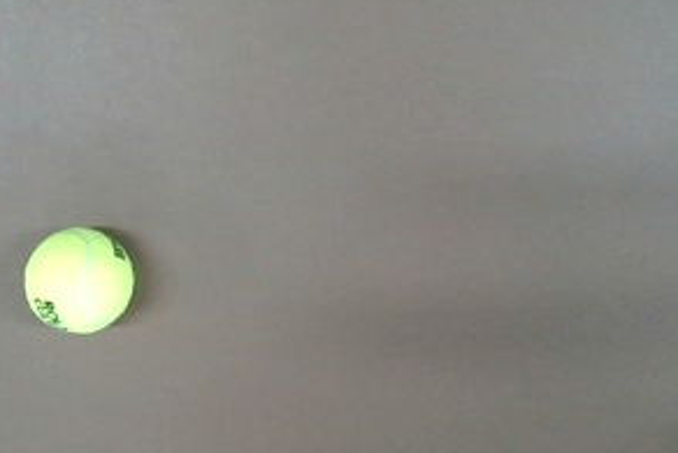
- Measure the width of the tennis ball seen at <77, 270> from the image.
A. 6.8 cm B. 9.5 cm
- A. 6.8 cm
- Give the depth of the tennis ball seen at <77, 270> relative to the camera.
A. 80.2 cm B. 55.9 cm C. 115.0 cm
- B. 55.9 cm
